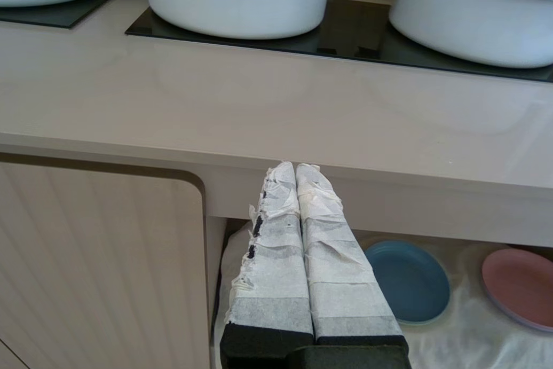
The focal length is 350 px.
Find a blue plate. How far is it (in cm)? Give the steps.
Pixel: (407, 280)
Edge pixels: (393, 241), (432, 319)
Size in pixels = sqrt((432 - 393)^2 + (319 - 241)^2) = 87 px
True size: about 18.3 cm
Distance from the camera = focal length * true size / size in pixels = 350 * 18.3 / 87 = 73.6 cm
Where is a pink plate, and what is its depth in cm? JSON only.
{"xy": [535, 289], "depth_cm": 76.8}
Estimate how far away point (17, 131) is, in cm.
33.7
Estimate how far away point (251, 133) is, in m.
0.376
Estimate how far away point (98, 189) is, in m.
0.372
